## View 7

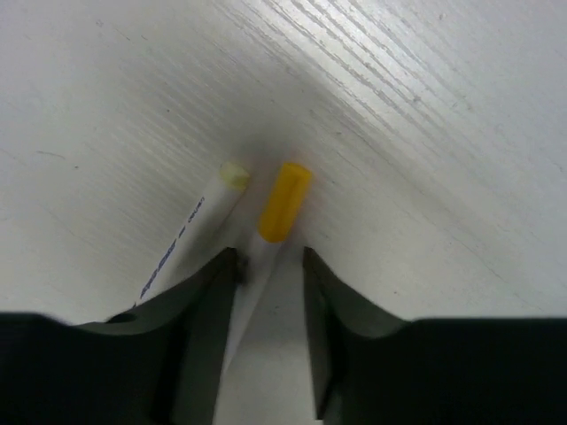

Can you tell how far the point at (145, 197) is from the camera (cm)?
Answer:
14.1 cm.
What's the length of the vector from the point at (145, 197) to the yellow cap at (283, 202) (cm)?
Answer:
5.7 cm.
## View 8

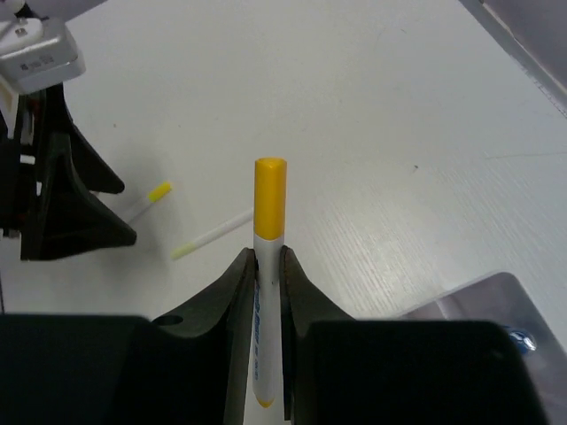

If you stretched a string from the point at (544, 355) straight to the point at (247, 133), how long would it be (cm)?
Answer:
36.9 cm.
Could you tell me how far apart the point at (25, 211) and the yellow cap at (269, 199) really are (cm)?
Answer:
21.4 cm.
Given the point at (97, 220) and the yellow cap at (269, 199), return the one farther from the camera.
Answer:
The point at (97, 220).
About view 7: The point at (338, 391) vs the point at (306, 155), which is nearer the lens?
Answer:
The point at (338, 391).
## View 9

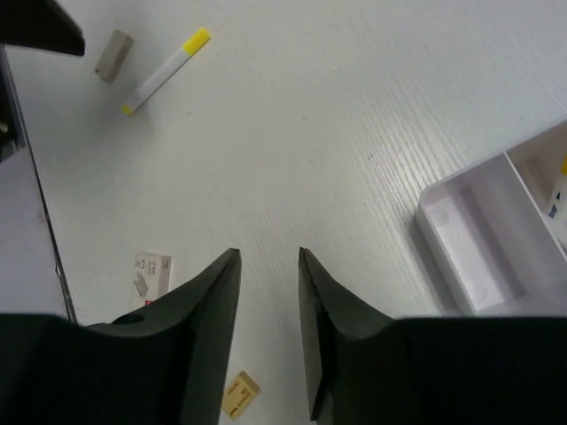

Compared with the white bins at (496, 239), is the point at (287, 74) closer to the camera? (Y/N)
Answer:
N.
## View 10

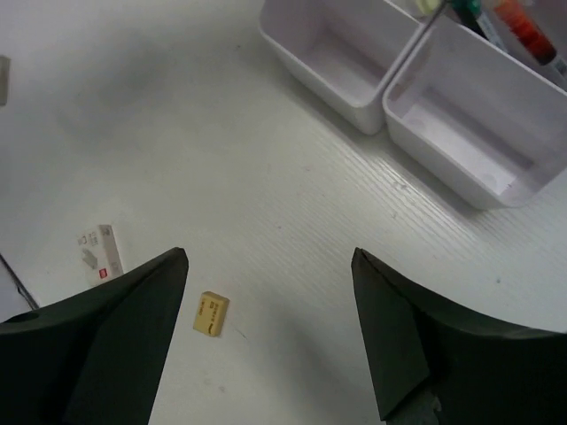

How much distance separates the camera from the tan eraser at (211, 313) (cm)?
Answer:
29.3 cm.
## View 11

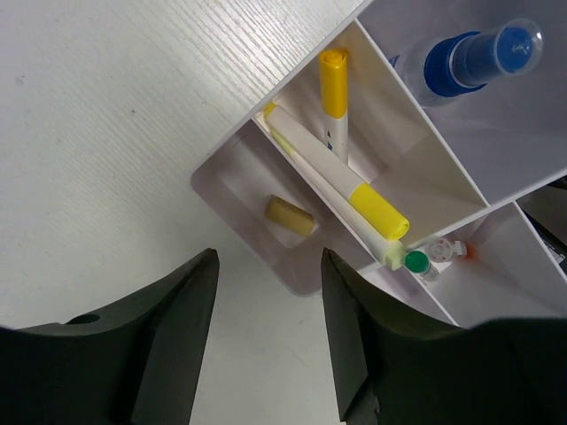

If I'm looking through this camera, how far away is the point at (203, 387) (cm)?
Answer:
29.0 cm.
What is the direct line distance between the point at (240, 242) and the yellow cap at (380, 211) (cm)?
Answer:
12.6 cm.
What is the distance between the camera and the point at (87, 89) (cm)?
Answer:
22.2 cm.
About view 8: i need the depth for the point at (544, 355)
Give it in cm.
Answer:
21.6 cm.
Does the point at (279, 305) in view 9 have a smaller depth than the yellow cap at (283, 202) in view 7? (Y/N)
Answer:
N.
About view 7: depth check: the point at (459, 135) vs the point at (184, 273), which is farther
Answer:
The point at (184, 273).
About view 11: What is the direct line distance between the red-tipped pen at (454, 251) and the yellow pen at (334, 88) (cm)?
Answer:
16.7 cm.
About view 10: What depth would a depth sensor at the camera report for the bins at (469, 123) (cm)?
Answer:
24.2 cm.
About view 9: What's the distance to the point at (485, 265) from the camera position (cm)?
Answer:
25.9 cm.
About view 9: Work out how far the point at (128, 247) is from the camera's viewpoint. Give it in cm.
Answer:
35.5 cm.
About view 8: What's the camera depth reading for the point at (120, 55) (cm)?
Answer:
53.4 cm.
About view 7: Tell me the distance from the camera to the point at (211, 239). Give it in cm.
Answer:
14.7 cm.
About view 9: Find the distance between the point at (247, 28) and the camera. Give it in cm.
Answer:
34.4 cm.
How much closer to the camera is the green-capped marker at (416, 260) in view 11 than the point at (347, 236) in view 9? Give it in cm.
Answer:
14.3 cm.
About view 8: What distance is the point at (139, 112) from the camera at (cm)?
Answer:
49.1 cm.
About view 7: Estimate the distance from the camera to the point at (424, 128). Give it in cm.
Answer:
12.9 cm.
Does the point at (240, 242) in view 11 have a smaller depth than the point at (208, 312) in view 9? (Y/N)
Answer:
N.
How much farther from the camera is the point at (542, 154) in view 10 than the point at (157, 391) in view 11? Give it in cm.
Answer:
13.2 cm.
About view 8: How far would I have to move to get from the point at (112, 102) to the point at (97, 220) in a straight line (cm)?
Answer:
30.6 cm.
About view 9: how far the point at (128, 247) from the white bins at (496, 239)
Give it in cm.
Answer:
33.3 cm.
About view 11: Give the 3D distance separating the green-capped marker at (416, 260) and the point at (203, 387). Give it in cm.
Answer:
22.5 cm.
